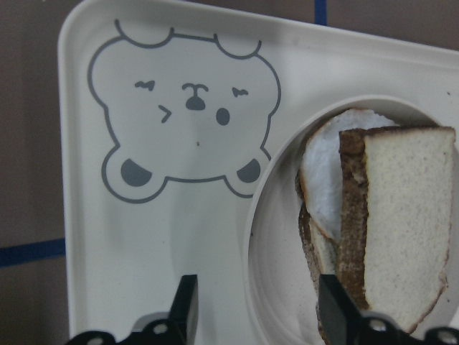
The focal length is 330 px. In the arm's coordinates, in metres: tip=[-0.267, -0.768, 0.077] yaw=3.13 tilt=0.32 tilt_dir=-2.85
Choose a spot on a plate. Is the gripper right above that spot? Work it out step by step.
Plate: pixel (280, 289)
Where the gripper would land: (231, 267)
Gap right in the image ≈ 0.031 m
Gap up in the image ≈ -0.017 m
Image right, in the arm's axes = (cos(yaw), sin(yaw)) = (cos(3.13), sin(3.13)) = (-1.000, 0.012)
Image up, in the arm's axes = (-sin(yaw), cos(yaw)) = (-0.012, -1.000)
Move = gap right * image right + gap up * image up = 0.031 * (-1.000, 0.012) + (-0.017) * (-0.012, -1.000) = (-0.031, 0.017) m
New position = tip + move = (-0.267, -0.768) + (-0.031, 0.017) = (-0.298, -0.751) m
Length of the move = sqrt((-0.031)^2 + 0.017^2) = 0.035 m
Lined up (within 0.02 m)? 0.035 >= 0.02, so no
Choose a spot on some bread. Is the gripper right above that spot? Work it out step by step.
Bread: pixel (400, 251)
Where the gripper would land: (231, 267)
Gap right in the image ≈ 0.094 m
Gap up in the image ≈ 0.009 m
Image right, in the arm's axes = (cos(yaw), sin(yaw)) = (cos(3.13), sin(3.13)) = (-1.000, 0.012)
Image up, in the arm's axes = (-sin(yaw), cos(yaw)) = (-0.012, -1.000)
Move = gap right * image right + gap up * image up = 0.094 * (-1.000, 0.012) + 0.009 * (-0.012, -1.000) = (-0.094, -0.008) m
New position = tip + move = (-0.267, -0.768) + (-0.094, -0.008) = (-0.361, -0.776) m
Length of the move = sqrt((-0.094)^2 + (-0.008)^2) = 0.094 m
Lined up (within 0.02 m)? 0.094 >= 0.02, so no
